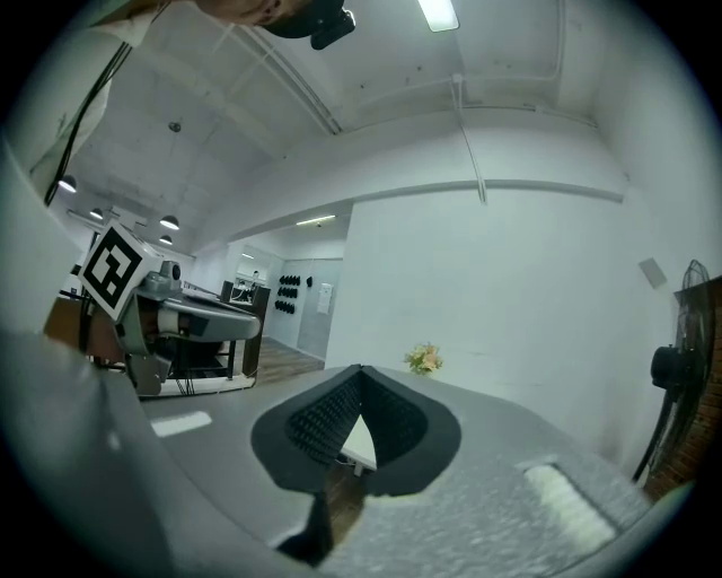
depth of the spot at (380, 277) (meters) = 1.13
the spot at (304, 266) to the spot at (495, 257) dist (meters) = 3.98
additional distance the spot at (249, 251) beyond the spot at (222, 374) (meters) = 2.54
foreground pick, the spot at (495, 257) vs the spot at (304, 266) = spot at (495, 257)
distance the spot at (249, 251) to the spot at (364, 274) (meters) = 4.26
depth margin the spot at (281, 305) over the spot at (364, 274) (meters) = 3.05
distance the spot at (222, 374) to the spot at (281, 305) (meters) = 2.80
